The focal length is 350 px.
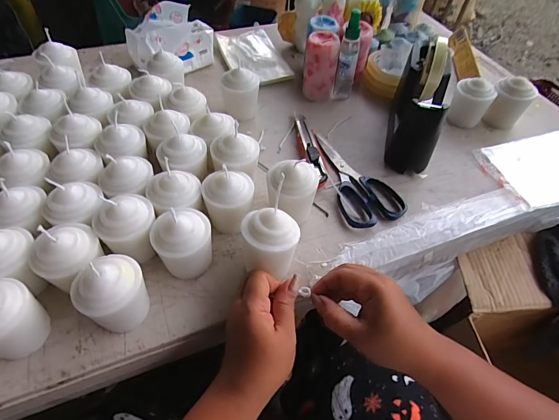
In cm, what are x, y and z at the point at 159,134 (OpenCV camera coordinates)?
(-14.8, -9.3, 43.5)

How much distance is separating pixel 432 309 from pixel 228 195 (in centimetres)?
46.5

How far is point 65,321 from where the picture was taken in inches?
13.43

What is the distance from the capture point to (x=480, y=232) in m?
0.44

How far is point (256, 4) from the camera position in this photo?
5.565ft

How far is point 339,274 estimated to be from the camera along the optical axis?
32.8cm

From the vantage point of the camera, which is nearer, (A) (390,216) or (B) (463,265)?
(A) (390,216)

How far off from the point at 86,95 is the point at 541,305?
682 mm

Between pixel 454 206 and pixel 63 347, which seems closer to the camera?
pixel 63 347

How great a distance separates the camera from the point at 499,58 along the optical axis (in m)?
2.28

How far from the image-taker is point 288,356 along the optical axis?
302mm

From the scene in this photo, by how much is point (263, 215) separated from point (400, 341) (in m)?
0.16

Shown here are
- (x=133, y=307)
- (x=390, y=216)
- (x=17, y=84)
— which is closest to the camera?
(x=133, y=307)

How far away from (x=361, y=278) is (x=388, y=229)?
0.13 meters

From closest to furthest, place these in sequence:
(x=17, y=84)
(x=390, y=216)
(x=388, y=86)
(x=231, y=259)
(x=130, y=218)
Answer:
(x=130, y=218)
(x=231, y=259)
(x=390, y=216)
(x=17, y=84)
(x=388, y=86)

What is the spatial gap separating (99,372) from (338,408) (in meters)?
0.28

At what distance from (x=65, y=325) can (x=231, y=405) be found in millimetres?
185

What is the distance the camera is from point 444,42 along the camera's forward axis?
1.455 ft

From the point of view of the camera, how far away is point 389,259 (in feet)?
1.32

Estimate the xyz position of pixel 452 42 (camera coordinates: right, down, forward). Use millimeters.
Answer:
(347, -337, 706)

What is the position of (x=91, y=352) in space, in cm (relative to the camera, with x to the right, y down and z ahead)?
(-17.6, 13.3, 32.8)

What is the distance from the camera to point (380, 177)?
0.48m

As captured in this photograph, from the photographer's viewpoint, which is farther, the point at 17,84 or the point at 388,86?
the point at 388,86
